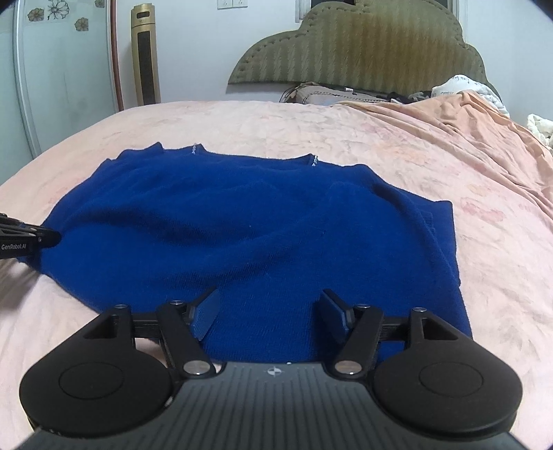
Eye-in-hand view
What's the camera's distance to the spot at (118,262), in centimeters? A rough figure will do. 18 centimeters.
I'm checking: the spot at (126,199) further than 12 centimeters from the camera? Yep.
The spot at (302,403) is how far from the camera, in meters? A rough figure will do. 0.05 meters.
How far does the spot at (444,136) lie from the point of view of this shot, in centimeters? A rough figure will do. 45 centimeters.
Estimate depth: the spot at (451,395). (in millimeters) 39 millimeters.
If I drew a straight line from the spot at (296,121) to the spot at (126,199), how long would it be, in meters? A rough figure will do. 0.41 meters.
